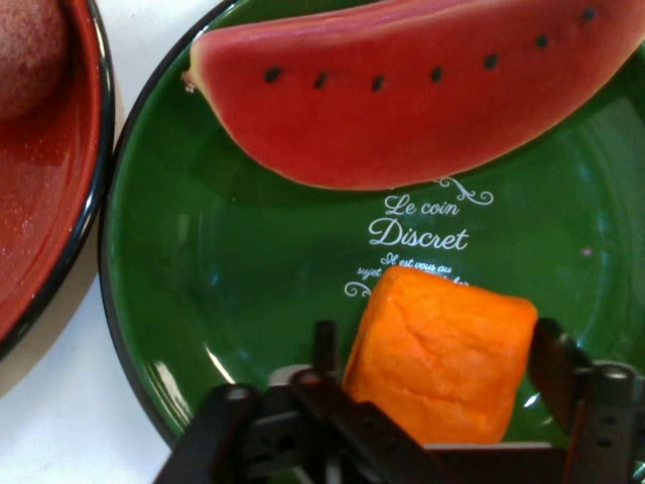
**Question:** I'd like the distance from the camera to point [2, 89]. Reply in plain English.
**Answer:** Around 22.8 centimeters.

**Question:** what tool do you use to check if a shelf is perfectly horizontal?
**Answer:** a spirit level

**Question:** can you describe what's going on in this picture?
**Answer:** a black gripper is reaching over a green plate, with its jaws around an orange block. there's a toy-looking watermelon slice on the same plate, and part of a red dish with a roundish item in it shows on the left. everything sits on a white surface.

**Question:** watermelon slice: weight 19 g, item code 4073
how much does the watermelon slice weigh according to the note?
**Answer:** it weighs 19 g.

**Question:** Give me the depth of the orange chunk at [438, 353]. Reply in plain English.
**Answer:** Close to 18.1 centimeters.

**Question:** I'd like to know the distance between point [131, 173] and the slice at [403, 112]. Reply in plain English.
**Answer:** It's about 10.0 centimeters.

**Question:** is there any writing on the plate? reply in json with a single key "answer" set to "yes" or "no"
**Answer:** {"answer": "yes"}

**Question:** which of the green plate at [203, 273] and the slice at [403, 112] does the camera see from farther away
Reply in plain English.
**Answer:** My answer is the green plate.

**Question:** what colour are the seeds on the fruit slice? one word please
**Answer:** black

